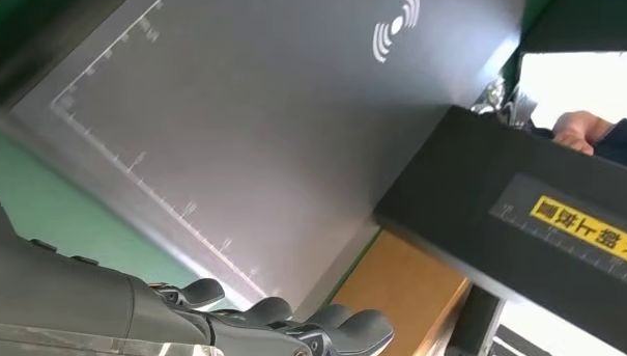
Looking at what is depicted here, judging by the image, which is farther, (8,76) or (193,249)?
(193,249)

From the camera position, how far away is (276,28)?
24.1cm

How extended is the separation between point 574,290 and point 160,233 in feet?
1.03

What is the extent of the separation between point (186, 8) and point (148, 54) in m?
0.03

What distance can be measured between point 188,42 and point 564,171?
0.34 metres

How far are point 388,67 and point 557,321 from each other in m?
0.23

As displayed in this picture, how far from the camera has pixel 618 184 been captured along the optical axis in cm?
38.6

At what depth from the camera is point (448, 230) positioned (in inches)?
16.09

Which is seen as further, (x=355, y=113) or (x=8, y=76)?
(x=355, y=113)

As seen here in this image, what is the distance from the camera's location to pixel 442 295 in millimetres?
512

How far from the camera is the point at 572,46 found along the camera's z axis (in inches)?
23.29

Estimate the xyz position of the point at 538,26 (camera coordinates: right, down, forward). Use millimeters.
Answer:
(307, -208, 649)

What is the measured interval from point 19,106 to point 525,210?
381 mm

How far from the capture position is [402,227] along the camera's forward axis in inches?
16.68

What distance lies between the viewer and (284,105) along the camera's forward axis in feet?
0.89

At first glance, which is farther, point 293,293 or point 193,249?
point 293,293

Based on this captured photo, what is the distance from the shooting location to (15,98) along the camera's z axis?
15.6cm

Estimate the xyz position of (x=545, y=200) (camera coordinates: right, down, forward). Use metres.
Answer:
(0.197, 0.020, 0.397)

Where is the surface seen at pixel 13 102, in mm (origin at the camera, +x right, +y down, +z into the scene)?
(-111, -28, 156)

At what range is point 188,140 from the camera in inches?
8.86

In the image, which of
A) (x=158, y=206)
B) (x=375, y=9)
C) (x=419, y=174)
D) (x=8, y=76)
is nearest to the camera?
(x=8, y=76)

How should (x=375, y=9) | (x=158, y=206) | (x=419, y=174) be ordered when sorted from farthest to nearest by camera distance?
(x=419, y=174), (x=375, y=9), (x=158, y=206)

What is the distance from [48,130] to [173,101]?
5.9cm
